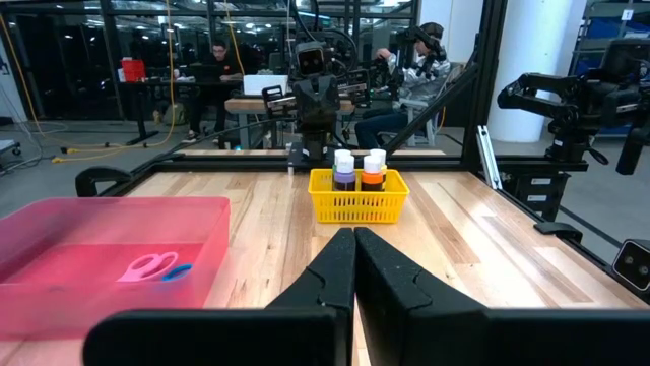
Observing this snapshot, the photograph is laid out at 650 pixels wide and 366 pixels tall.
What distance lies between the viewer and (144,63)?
4224 mm

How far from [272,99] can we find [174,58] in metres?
4.33

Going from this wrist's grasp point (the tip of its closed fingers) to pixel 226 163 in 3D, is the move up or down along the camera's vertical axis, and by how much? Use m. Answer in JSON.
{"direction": "up", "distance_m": 0.074}

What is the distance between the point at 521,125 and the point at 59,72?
607.4 centimetres

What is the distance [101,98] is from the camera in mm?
4492

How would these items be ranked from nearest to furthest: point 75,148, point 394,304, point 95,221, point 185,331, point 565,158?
1. point 185,331
2. point 394,304
3. point 95,221
4. point 565,158
5. point 75,148

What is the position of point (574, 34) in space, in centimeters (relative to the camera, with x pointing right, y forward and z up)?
(304.5, 400.6, 188.0)

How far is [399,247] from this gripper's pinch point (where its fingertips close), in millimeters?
367

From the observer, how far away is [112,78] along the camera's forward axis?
4377 millimetres

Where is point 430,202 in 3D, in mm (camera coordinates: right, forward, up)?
(189, 604, -29)

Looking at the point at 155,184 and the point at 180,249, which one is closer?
the point at 180,249

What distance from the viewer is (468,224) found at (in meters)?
0.53

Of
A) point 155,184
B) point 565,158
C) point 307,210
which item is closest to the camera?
point 307,210

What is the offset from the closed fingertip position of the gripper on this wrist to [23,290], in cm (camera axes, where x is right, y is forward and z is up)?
(-26.9, 16.9, -6.9)

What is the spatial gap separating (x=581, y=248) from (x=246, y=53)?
167.89 inches

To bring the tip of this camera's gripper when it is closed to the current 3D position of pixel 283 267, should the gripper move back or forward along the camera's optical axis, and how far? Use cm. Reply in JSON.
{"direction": "forward", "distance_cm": 30.5}

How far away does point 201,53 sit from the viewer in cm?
418.3

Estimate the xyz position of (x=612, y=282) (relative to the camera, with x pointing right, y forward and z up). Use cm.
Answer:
(33.9, 38.6, -11.3)

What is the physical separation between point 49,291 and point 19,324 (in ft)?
0.18

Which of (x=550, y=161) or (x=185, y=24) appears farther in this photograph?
(x=185, y=24)

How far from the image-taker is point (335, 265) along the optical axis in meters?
0.08

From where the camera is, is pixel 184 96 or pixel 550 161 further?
pixel 184 96

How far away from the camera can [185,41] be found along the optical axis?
4.09 metres

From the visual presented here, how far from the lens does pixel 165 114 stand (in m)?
4.37

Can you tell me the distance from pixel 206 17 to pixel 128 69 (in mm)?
1120

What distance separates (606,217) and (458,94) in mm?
2698

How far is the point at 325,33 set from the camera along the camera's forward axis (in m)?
0.61
